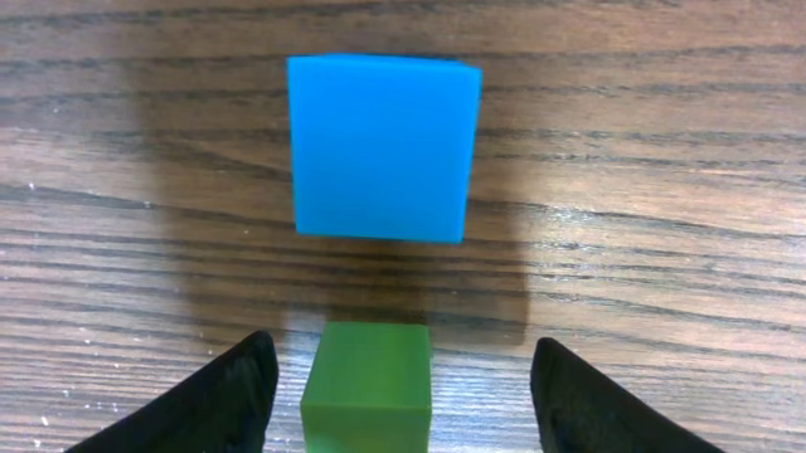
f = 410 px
width of the flat-topped blue cube at (384,108)? Report lengths in centimetres.
Answer:
2.6 centimeters
Could you figure out which of the flat-topped blue cube at (384,108) and the green cube at (365,404) is farther away?
Answer:
the green cube
If you stretched a string from the flat-topped blue cube at (384,108) straight to the green cube at (365,404), how long would it be? Report lengths in centimetres.
Answer:
5.5 centimeters
